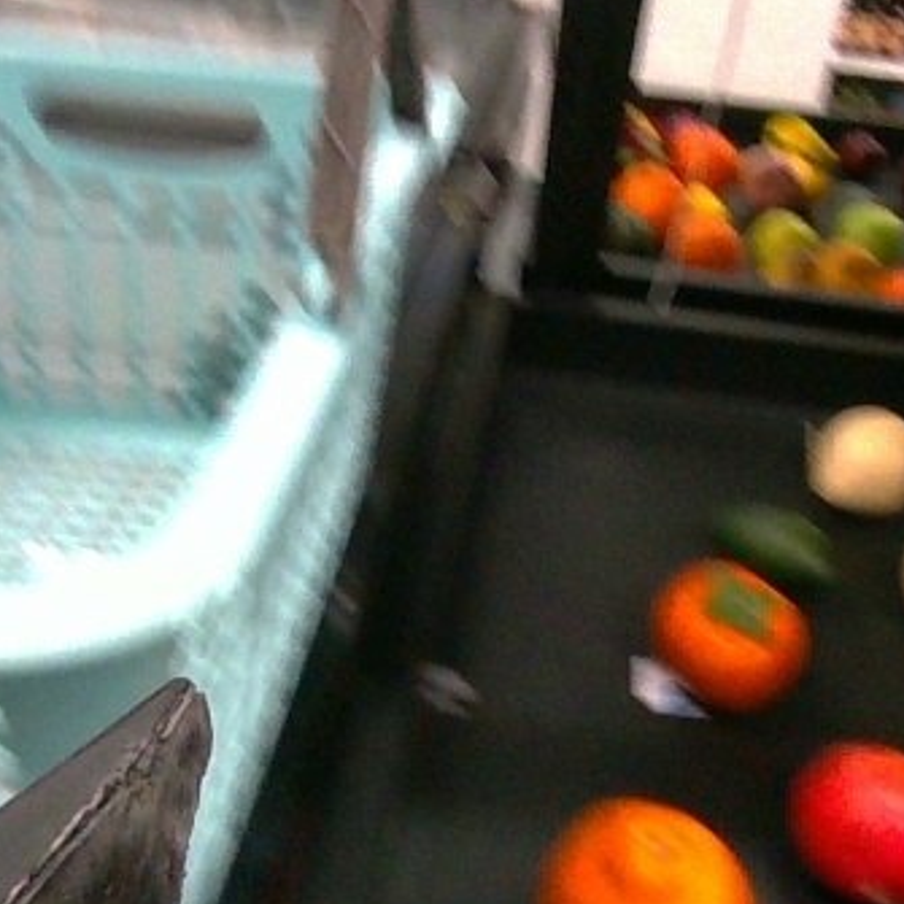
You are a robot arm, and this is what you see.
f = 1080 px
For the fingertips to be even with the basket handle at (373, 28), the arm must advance 0.208m.
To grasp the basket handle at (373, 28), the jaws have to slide left.
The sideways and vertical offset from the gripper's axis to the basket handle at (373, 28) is 0.049m to the left and 0.037m up.
